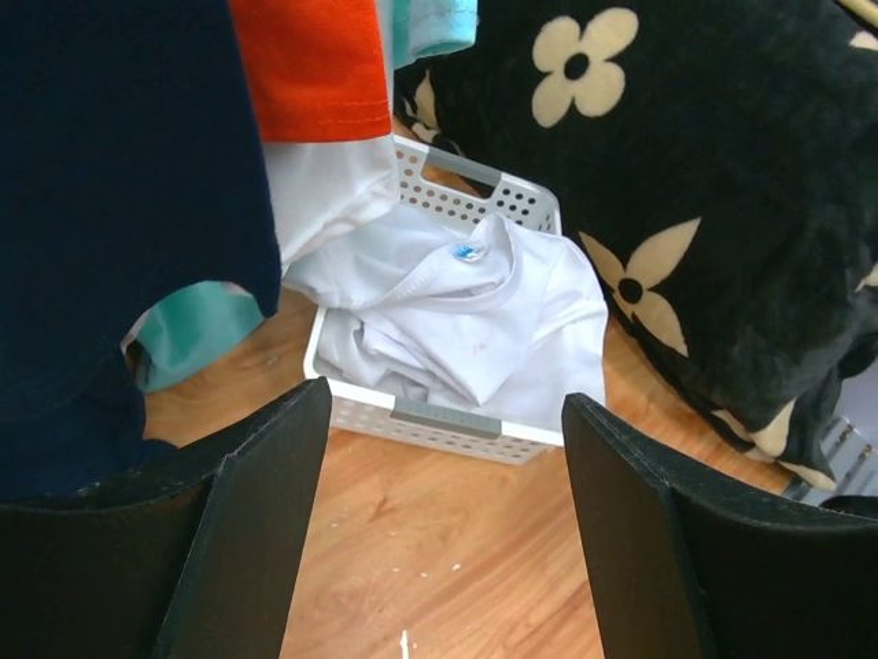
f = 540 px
> Is the basket at <361, 411> to the left of the robot's fingers? Write 1 for yes and 0 for no.
1
> To put the basket at <361, 411> at the teal cloth at <431, 28>, which way in the frame must it move? Answer with up or down.
up
> Would the fingertips end up short of the teal cloth at <431, 28> if the gripper moved forward exactly 4.8cm? Write 1 for yes and 0 for no.
1
> Answer farther or closer: relative to the camera, which way must the teal cloth at <431, 28> move to reach the basket at <361, 411>?
farther
